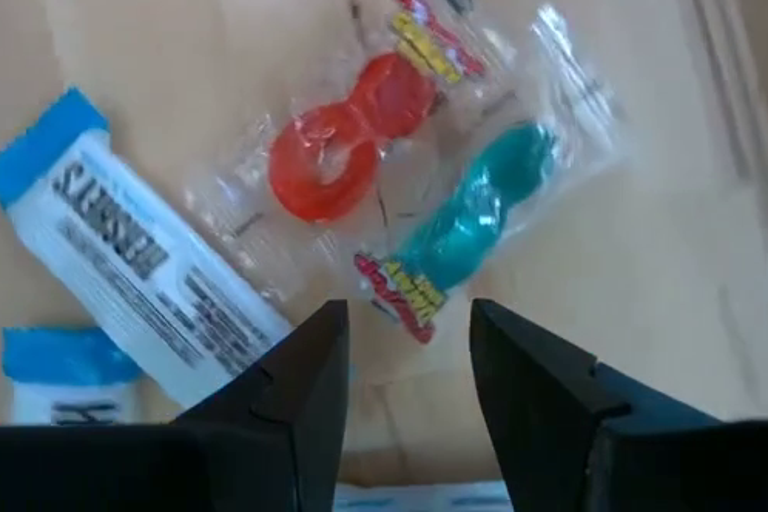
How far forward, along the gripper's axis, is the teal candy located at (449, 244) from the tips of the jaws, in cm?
0.7 cm
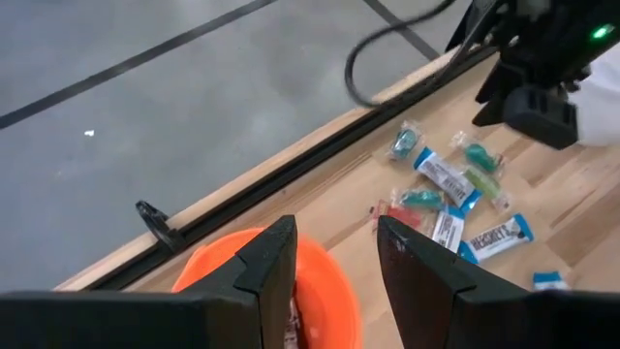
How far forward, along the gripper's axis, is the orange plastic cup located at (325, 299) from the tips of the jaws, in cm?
11.3 cm
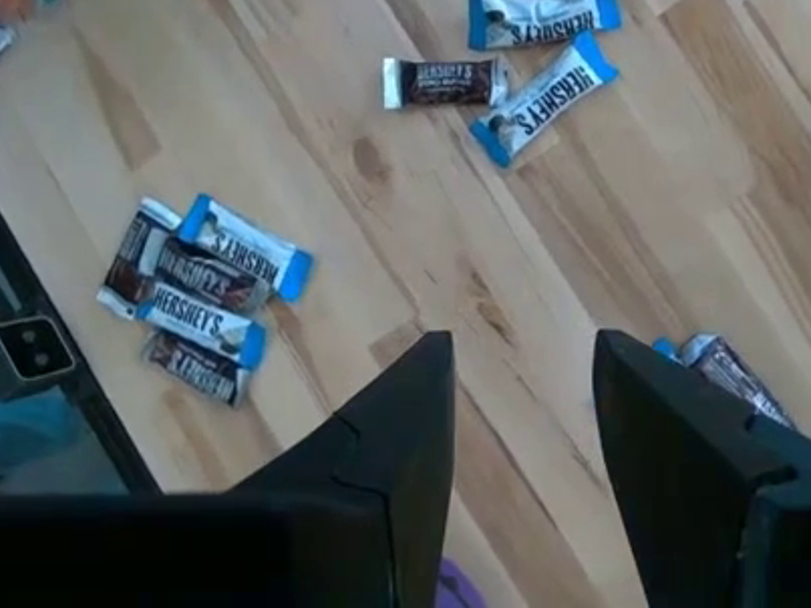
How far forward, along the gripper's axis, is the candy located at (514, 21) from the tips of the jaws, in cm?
31.5 cm
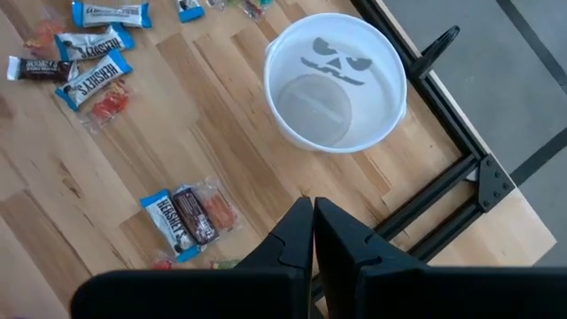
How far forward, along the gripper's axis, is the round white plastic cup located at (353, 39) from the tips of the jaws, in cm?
25.6 cm
